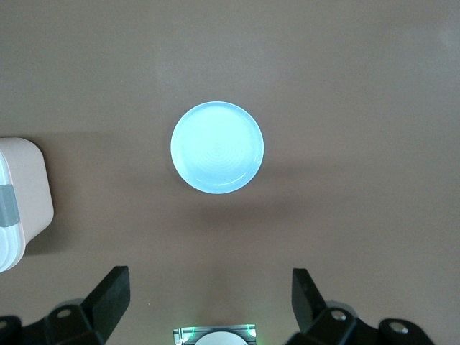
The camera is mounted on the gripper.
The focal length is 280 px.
What distance is the blue plate @ column 216, row 146 from the robot's fingertips? Answer in a sentence.
Answer:
The straight-line distance between the gripper tips and the blue plate @ column 216, row 146 is 16.4 inches.
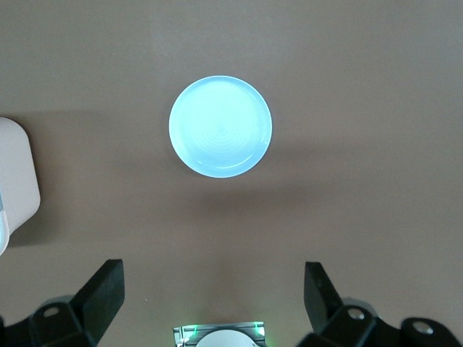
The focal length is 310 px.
What distance is the blue plate @ column 221, row 126 from the robot's fingertips? Answer in a sentence.
Answer:
The straight-line distance between the gripper tips and the blue plate @ column 221, row 126 is 16.5 inches.
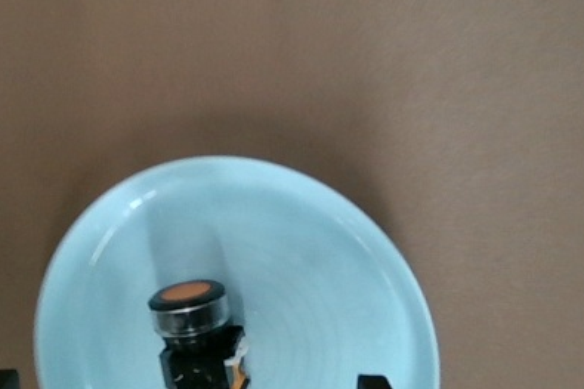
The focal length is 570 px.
What distance is the switch @ column 195, row 364 from the robot's fingertips? Answer in a sentence.
Answer:
The straight-line distance between the gripper tips and the switch @ column 195, row 364 is 2.9 inches.
